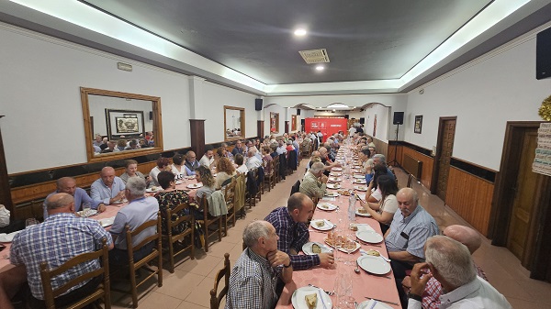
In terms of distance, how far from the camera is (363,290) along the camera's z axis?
1492 millimetres

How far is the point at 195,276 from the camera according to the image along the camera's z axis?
2816mm

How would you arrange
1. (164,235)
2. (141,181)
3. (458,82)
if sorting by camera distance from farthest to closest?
(458,82), (164,235), (141,181)

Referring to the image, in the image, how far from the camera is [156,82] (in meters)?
5.18

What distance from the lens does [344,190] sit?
12.1 feet

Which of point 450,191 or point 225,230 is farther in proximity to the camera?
point 450,191

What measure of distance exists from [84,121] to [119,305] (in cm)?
308

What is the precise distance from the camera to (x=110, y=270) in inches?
92.7

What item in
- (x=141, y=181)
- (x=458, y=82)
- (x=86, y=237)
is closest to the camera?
(x=86, y=237)

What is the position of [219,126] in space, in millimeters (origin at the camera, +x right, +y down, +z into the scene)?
(-1898, -957, 7484)

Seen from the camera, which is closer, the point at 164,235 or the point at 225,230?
the point at 164,235

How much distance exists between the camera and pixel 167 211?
2.61m

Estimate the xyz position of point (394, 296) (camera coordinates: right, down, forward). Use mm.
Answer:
(761, 911, 1426)

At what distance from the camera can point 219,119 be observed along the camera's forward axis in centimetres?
748

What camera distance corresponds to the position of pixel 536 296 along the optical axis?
8.25ft

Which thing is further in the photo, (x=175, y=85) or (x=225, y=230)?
(x=175, y=85)

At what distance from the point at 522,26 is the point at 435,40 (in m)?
1.76

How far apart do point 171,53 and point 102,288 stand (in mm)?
4576

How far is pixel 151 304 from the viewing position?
2.38 meters

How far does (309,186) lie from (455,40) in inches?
162

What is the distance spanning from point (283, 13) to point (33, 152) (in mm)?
4192

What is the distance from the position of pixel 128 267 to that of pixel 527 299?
4.45m

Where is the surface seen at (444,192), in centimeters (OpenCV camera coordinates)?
(424, 95, 561)
